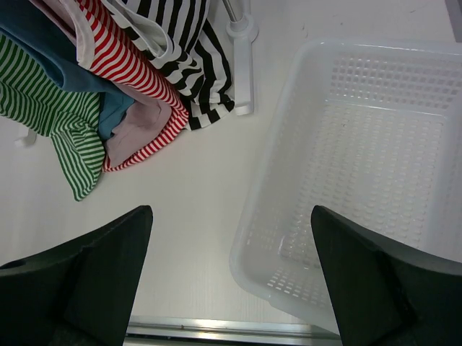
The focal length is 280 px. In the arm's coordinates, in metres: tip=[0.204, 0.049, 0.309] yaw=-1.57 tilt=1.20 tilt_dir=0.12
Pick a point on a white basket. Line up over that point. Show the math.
White basket: pixel (364, 144)
Where the gripper would land: (291, 246)
Gap right in the picture ≈ 0.122 m
Gap up in the picture ≈ 0.149 m
Picture right, in the arm's axes = (cos(yaw), sin(yaw)) = (cos(-1.57), sin(-1.57)) = (0.001, -1.000)
Picture up, in the arm's axes = (-sin(yaw), cos(yaw)) = (1.000, 0.001)
Move = gap right · picture right + gap up · picture up = 0.122 · (0.001, -1.000) + 0.149 · (1.000, 0.001) = (0.149, -0.122) m
New position = tip + move = (0.204, 0.049) + (0.149, -0.122) = (0.353, -0.073) m
Length of the move = √(0.149² + (-0.122)²) = 0.193 m
Lined up already (within 0.02 m)? 0.193 ≥ 0.02, so no
